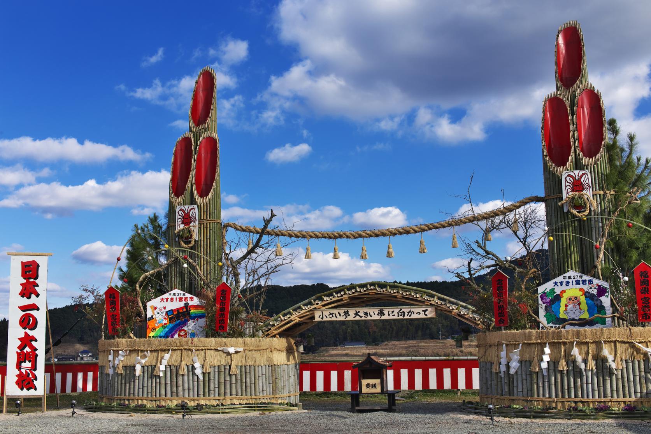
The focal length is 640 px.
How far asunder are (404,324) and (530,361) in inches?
1489

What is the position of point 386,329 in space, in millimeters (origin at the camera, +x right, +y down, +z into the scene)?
(5195, 9530, 54094)

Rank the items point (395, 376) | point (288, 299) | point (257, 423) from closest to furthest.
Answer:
point (257, 423) < point (395, 376) < point (288, 299)

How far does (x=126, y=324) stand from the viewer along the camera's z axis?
19.1 m

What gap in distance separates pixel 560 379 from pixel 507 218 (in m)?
6.22

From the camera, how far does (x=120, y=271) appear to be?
2750 cm

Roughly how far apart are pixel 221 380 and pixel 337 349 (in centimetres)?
2350

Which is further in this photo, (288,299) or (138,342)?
(288,299)

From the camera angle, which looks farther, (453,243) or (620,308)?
(453,243)

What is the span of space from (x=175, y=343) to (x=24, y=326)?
3843 millimetres

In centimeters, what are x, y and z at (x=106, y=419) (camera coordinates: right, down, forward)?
(-546, 504, 1588)

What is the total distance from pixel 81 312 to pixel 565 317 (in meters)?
43.9

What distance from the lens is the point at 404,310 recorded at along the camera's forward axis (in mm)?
18766

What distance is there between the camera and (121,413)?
17250 millimetres

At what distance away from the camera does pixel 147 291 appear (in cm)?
2094

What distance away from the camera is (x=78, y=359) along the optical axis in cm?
4481

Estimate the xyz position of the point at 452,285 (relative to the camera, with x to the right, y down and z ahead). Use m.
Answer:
(9.86, 5.32, 49.44)

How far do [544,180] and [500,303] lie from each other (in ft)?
15.4

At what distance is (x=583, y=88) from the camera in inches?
737

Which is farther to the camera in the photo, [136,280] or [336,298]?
[136,280]

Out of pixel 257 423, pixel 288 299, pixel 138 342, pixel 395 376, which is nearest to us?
pixel 257 423

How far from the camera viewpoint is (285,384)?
61.3ft

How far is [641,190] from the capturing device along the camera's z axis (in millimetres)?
20703
